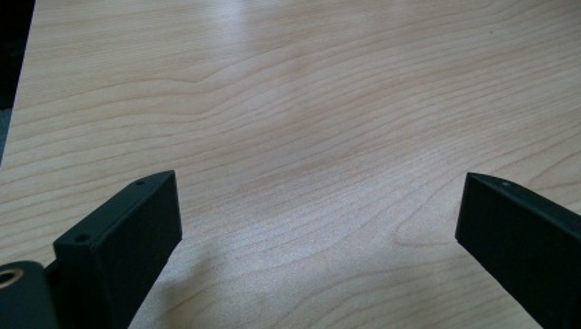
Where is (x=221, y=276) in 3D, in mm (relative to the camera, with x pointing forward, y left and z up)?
(107, 25, -40)

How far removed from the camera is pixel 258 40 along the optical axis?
18.6cm

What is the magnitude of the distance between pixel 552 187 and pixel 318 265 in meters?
0.110

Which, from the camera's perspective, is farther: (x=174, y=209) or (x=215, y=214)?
(x=215, y=214)

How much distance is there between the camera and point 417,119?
0.493 feet

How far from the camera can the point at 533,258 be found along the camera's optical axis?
0.066m

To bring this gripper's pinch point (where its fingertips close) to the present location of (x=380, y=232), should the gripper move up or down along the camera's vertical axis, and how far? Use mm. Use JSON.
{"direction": "down", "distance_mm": 19}

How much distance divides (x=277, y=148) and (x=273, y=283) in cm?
6.0

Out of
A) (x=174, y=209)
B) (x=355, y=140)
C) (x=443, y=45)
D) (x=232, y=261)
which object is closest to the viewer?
(x=174, y=209)

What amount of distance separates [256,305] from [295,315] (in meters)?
0.014

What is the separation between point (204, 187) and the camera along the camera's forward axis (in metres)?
0.127

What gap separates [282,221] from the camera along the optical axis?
119 millimetres

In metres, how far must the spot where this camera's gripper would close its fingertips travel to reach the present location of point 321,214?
0.015

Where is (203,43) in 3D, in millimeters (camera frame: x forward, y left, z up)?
(185, 54, 76)

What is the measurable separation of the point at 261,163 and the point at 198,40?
10.3cm

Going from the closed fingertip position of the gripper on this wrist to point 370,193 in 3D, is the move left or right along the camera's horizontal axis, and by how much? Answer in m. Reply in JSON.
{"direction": "right", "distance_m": 0.024}

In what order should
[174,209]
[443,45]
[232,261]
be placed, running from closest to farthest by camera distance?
[174,209] → [232,261] → [443,45]

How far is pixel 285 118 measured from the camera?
15.0cm

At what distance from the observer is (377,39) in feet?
0.621

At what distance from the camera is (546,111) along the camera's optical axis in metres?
0.155

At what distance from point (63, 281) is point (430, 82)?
178 millimetres

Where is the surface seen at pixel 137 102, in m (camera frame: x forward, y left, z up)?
(0.155, 0.080, 0.033)

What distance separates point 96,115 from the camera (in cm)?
14.9

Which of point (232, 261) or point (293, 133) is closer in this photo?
point (232, 261)

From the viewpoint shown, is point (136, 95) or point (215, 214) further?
point (136, 95)

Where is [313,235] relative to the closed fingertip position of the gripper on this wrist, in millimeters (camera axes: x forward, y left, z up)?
(2, 1, -20)

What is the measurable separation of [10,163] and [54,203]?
1.34 inches
